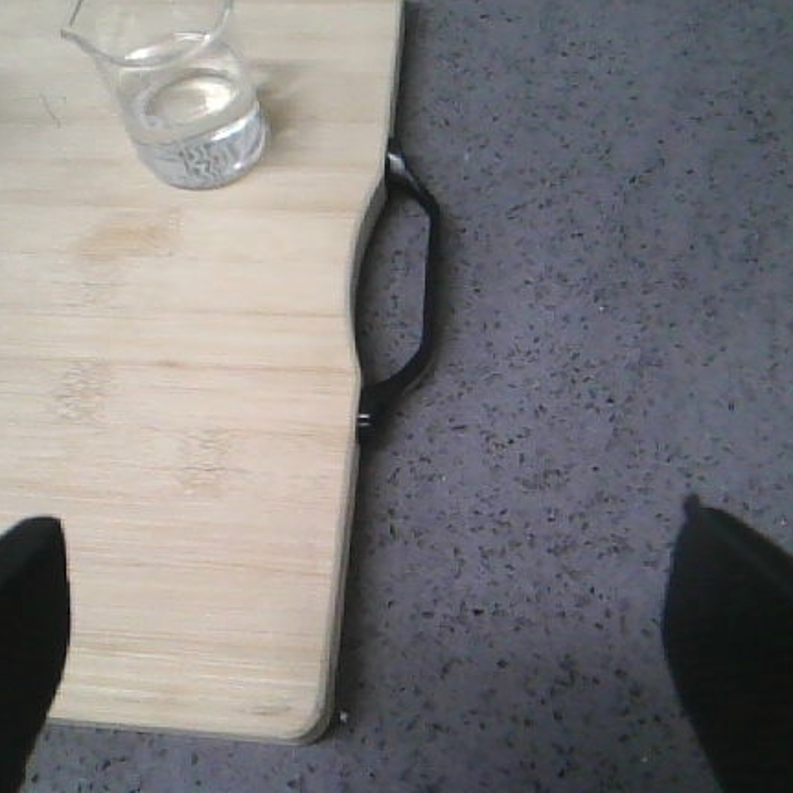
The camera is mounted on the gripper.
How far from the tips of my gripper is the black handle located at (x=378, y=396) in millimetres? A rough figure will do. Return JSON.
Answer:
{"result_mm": 154}
